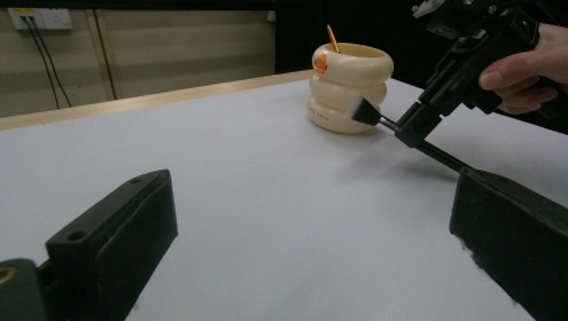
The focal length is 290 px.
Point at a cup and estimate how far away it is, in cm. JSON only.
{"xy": [354, 70], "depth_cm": 33.3}
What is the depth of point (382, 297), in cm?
18.9
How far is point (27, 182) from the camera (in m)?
0.252
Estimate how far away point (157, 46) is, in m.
1.421
